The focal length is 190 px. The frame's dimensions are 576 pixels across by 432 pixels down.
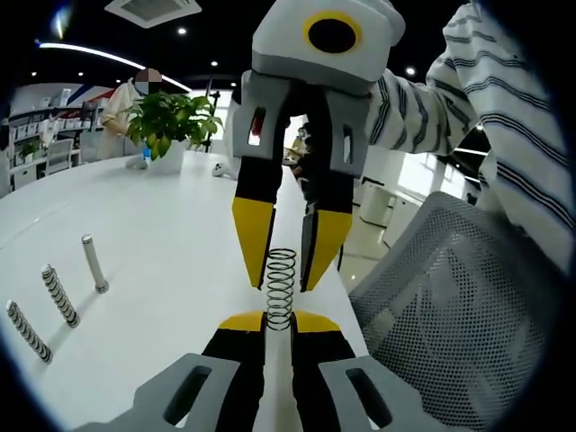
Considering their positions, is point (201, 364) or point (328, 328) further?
point (328, 328)

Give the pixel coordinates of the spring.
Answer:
(280, 302)

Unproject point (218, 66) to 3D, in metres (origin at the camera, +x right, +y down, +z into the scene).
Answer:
(-1.683, -4.104, 3.447)

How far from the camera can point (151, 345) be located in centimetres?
9.6

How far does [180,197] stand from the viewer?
0.401 m

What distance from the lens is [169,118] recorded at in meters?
0.471

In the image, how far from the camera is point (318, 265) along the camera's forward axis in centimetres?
9.9

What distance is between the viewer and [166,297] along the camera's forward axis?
147 millimetres

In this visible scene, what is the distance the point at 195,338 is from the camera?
11.8 centimetres

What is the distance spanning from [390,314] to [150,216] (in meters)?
0.393

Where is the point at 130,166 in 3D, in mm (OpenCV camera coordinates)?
(-668, -249, 602)

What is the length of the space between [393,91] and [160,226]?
1.231 ft

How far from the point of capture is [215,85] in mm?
4201

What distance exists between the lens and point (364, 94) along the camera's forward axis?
9.8 cm

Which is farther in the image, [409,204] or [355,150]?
[409,204]

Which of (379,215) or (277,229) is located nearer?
(277,229)

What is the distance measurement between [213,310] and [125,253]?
0.476ft

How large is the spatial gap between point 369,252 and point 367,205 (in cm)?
139.5
